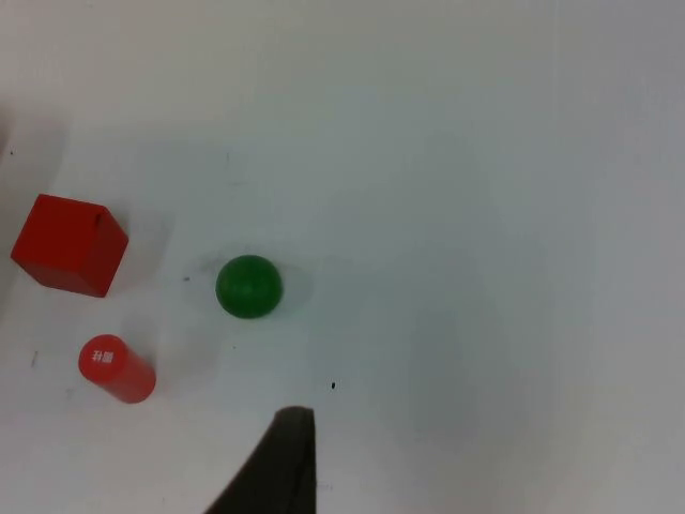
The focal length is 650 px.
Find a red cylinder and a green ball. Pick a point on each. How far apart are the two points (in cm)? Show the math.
Red cylinder: pixel (108, 363), depth ≈ 38.0 cm
Green ball: pixel (248, 283), depth ≈ 42.3 cm
Gap across the image ≈ 8.8 cm
Depth gap = 42.3 − 38.0 = 4.3 cm
Distance = √(gap across the image² + depth gap²) = √(8.8² + 4.3²) = 9.8 cm
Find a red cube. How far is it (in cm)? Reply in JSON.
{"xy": [70, 246], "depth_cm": 42.5}
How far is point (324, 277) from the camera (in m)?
0.465
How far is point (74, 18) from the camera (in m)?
0.576
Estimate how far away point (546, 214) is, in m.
0.481
